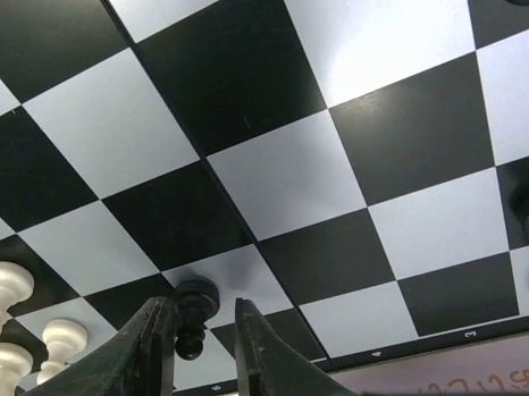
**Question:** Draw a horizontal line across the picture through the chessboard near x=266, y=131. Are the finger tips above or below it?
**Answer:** below

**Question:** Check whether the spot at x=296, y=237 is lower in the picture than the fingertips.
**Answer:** no

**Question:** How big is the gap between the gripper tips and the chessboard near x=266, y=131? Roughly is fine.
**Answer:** 6 centimeters

